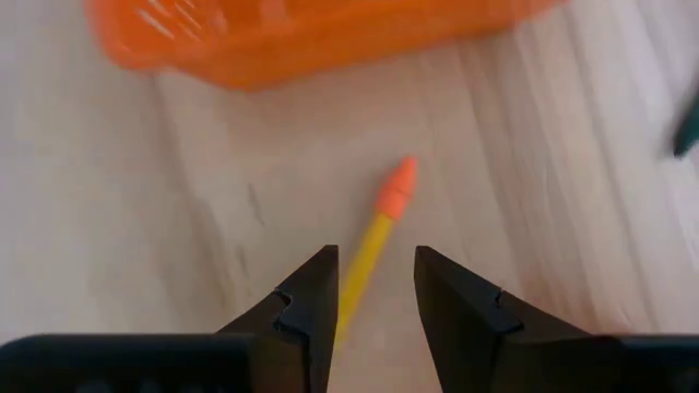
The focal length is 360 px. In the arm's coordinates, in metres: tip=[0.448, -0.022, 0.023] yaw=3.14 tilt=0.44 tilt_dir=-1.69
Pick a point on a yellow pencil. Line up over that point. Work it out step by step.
Yellow pencil: pixel (397, 191)
Where the gripper would land: (373, 253)
Error right in the image ≈ 0.009 m
Error up in the image ≈ 0.023 m
Image right, in the arm's axes = (cos(yaw), sin(yaw)) = (cos(3.14), sin(3.14)) = (-1.000, 0.002)
Image up, in the arm's axes = (-sin(yaw), cos(yaw)) = (-0.002, -1.000)
Move = error right × image right + error up × image up = 0.009 × (-1.000, 0.002) + 0.023 × (-0.002, -1.000) = (-0.009, -0.023) m
Goal = tip + move = (0.448, -0.022) + (-0.009, -0.023) = (0.439, -0.045) m
Length of the move = √((-0.009)² + (-0.023)²) = 0.025 m
Lined up to begin with (within 0.02 m)? 0.025 ≥ 0.02, so no
